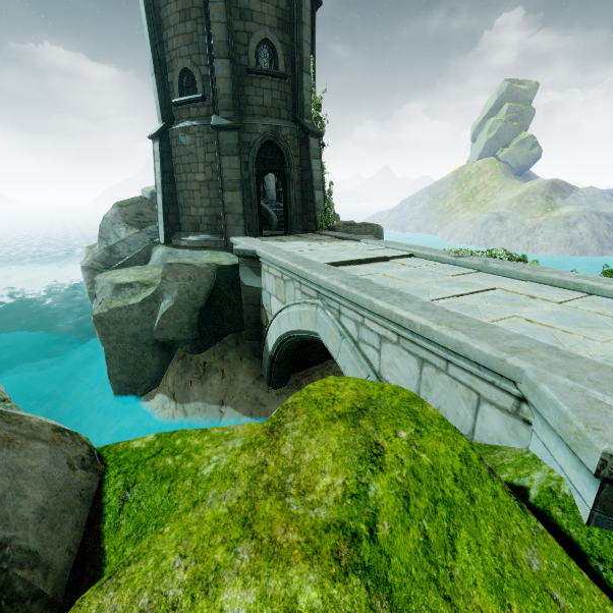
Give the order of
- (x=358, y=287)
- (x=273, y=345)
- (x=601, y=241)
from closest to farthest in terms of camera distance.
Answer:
(x=358, y=287)
(x=273, y=345)
(x=601, y=241)

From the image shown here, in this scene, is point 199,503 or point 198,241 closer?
point 199,503

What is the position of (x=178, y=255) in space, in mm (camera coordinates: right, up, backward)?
(-5109, 2049, -13092)

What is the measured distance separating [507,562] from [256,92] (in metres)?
13.9

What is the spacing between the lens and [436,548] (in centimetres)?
173

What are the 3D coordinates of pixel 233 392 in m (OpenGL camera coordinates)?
(-2.36, -2.79, -10.54)

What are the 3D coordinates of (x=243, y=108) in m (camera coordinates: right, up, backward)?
(-2.27, 7.17, -11.92)

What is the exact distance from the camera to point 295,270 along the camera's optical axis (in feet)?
22.8

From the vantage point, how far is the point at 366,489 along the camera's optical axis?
6.12 feet

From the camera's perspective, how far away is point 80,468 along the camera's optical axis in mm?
2717

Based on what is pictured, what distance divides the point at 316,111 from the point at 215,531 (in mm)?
15125

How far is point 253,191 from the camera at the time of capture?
41.2ft

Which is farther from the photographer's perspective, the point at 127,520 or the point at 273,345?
the point at 273,345

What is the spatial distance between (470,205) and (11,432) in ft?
202

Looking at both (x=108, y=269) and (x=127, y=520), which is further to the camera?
(x=108, y=269)

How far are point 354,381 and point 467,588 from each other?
60.9 inches

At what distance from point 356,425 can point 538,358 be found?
179 cm

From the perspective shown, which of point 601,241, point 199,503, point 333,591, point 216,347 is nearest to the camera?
point 333,591

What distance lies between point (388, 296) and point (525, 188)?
51.2 metres

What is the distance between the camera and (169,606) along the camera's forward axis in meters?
1.45

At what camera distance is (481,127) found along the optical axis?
61956 mm

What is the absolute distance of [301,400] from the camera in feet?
8.85

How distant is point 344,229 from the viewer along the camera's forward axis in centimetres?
1313
